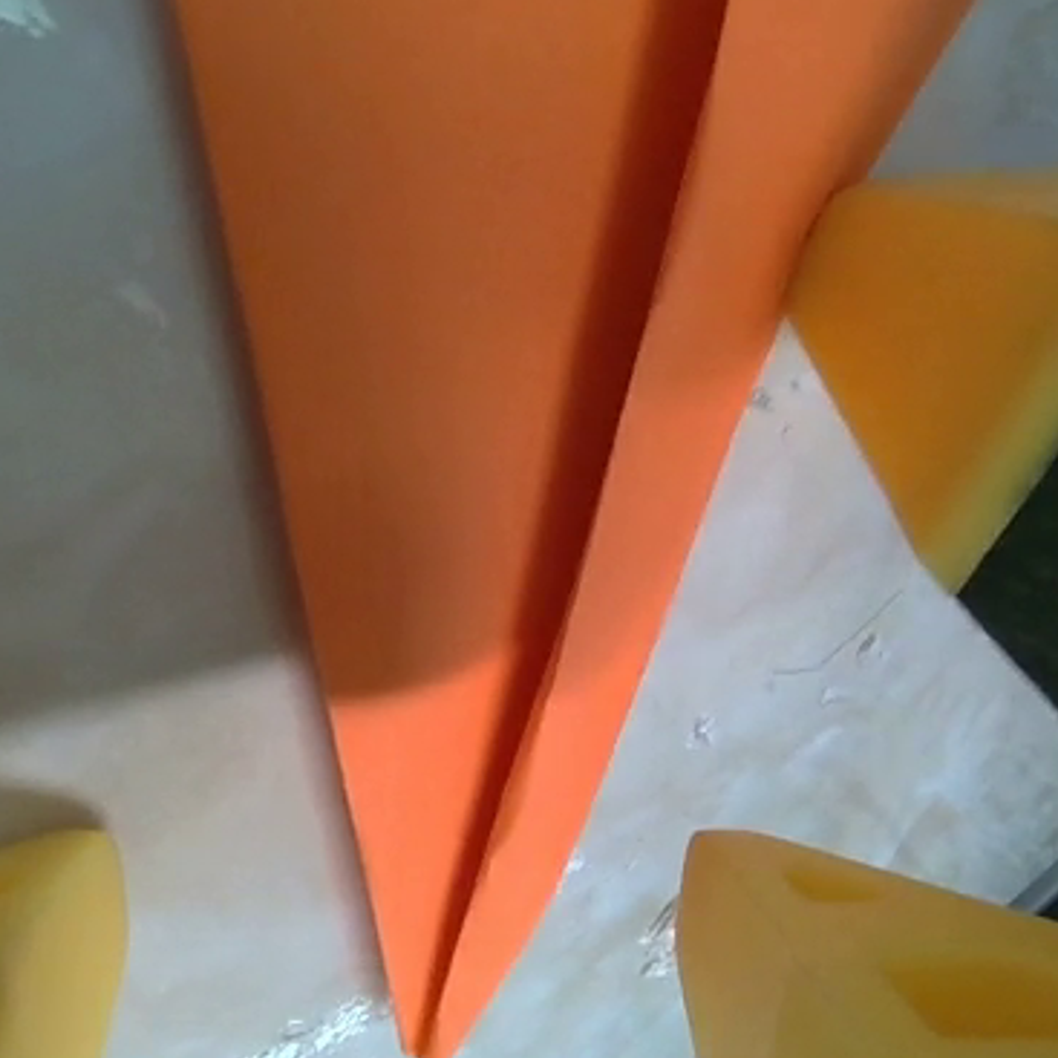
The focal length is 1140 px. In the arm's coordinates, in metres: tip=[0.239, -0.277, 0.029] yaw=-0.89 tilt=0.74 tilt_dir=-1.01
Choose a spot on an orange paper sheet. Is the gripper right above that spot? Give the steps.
Orange paper sheet: pixel (552, 38)
Going straight down, the gripper lands at: (283, 775)
Offset right in the image ≈ 0.028 m
Offset up in the image ≈ 0.061 m
Image right, in the arm's axes = (cos(yaw), sin(yaw)) = (cos(-0.89), sin(-0.89)) = (0.629, -0.777)
Image up, in the arm's axes = (-sin(yaw), cos(yaw)) = (0.777, 0.629)
Move = offset right × image right + offset up × image up = 0.028 × (0.629, -0.777) + 0.061 × (0.777, 0.629) = (0.065, 0.017) m
New position = tip + move = (0.239, -0.277) + (0.065, 0.017) = (0.304, -0.260) m
Distance to move = √(0.065² + 0.017²) = 0.067 m
Lined up (within 0.02 m)? 0.067 ≥ 0.02, so no
